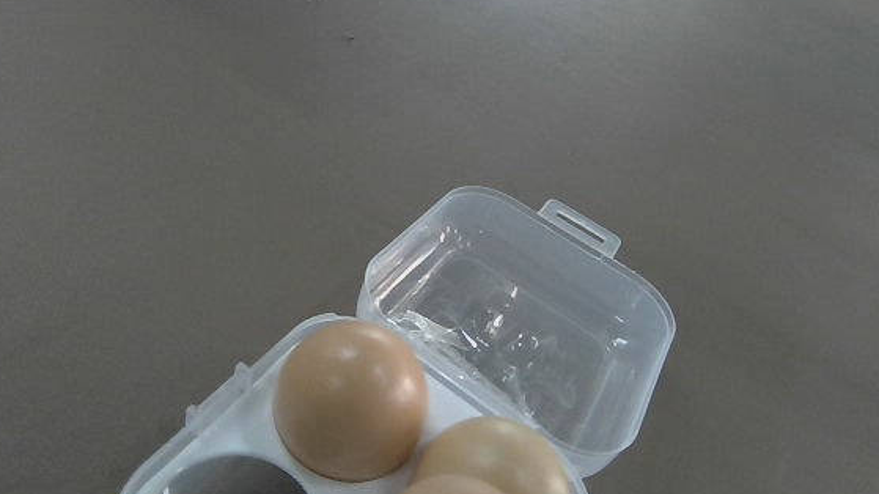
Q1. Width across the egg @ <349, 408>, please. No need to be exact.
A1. ~4 cm.

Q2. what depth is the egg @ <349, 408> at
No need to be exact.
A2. ~18 cm.

